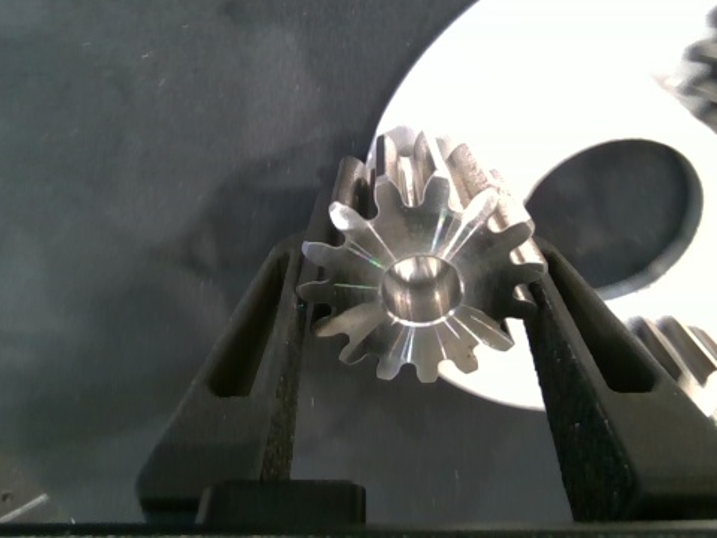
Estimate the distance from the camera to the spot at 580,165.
135 mm
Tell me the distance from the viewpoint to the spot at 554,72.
117 mm
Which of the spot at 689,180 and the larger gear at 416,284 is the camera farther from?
The spot at 689,180
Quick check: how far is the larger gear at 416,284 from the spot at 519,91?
58 mm
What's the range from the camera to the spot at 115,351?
182 mm
